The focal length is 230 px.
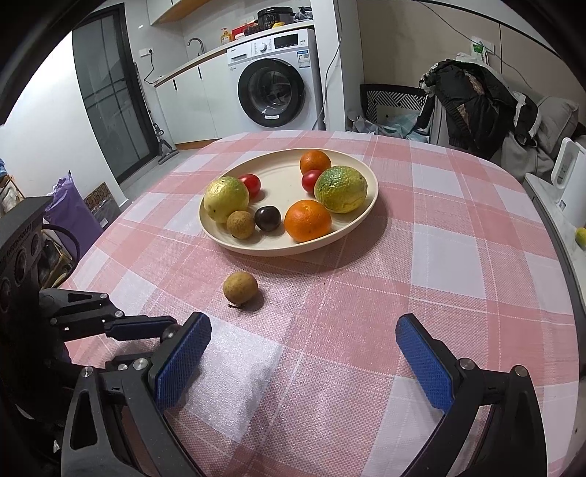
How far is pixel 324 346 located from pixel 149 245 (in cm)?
25.7

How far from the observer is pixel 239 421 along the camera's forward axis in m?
0.112

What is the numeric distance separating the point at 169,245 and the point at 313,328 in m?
0.205

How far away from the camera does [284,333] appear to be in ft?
0.507

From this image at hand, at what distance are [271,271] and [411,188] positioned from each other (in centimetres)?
20.4

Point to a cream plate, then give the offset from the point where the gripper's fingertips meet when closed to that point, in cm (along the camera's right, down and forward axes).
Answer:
[286,173], offset (-2.5, -15.0, 17.7)

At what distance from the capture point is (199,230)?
254mm

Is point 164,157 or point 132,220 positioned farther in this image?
point 164,157

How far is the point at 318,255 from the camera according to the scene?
7.92 inches

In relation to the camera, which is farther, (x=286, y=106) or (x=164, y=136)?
(x=164, y=136)

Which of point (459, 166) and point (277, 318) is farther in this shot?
point (459, 166)

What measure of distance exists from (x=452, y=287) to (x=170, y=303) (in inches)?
10.02

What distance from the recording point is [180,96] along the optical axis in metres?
1.636

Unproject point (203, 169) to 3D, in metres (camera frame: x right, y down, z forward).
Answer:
(-0.202, -0.168, 0.398)

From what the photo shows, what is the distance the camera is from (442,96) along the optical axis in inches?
25.71

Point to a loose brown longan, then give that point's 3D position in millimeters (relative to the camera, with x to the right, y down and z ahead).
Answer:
(240, 287), at (-47, 26, 162)

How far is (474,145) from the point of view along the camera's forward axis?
2.145ft

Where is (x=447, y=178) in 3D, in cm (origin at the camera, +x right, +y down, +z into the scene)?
(21.3, -11.0, 27.0)

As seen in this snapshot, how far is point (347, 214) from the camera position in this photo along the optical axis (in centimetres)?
22.5

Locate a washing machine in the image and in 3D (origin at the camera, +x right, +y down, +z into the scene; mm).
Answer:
(275, 81), at (-201, -1227, 1253)
